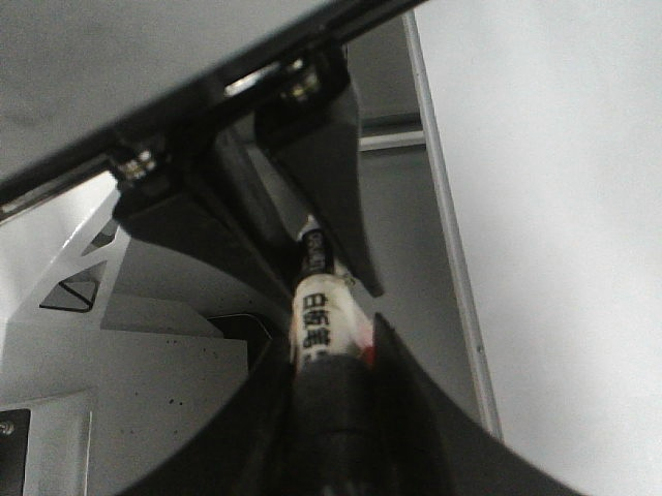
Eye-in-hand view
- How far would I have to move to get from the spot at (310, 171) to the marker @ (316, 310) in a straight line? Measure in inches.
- 1.3 in
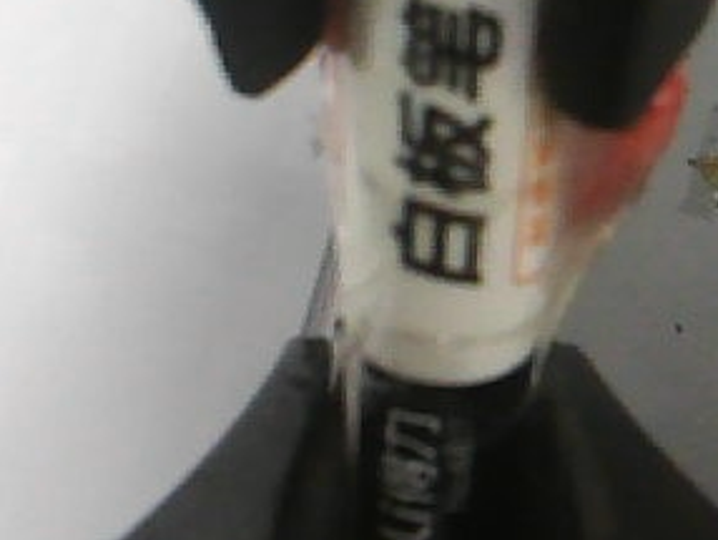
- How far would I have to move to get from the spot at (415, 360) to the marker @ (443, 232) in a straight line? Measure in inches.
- 0.4 in
